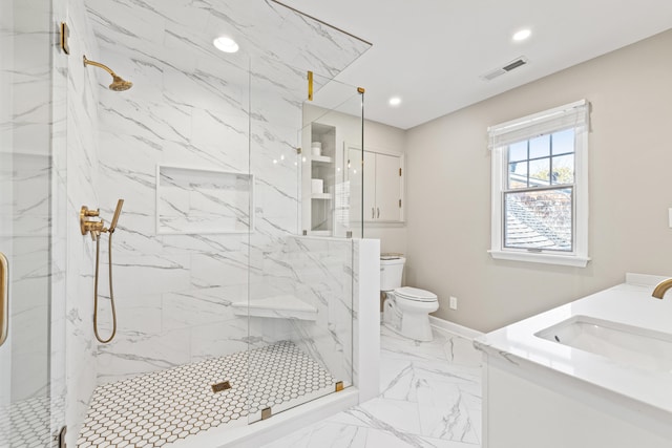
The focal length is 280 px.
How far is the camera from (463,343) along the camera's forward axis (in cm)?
275

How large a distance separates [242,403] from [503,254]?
242 centimetres

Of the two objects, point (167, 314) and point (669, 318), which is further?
point (167, 314)

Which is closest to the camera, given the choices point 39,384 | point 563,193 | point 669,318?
point 39,384

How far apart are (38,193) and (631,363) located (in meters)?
2.09

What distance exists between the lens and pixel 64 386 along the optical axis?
1.24 m

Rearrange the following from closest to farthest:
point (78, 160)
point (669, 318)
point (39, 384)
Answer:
1. point (39, 384)
2. point (669, 318)
3. point (78, 160)

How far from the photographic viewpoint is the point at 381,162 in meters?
3.38

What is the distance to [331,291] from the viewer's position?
1963 mm

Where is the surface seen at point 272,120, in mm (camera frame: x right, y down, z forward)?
(-420, -688, 1867)

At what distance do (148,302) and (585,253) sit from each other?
130 inches

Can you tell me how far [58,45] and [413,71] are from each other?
2163mm

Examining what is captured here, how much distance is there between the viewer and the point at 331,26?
1.77 meters

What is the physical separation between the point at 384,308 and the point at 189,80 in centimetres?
295

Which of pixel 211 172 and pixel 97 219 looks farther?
pixel 211 172

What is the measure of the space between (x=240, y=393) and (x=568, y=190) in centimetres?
288

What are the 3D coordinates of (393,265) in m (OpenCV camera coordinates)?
(0.62, 0.46, 3.07)

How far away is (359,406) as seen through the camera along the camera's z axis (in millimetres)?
1823

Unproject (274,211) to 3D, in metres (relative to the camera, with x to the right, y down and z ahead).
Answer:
(-0.45, -0.09, 2.05)

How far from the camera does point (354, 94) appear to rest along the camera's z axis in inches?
80.4

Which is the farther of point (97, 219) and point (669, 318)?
point (97, 219)

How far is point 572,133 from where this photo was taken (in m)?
2.20

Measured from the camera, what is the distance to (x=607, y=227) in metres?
2.00
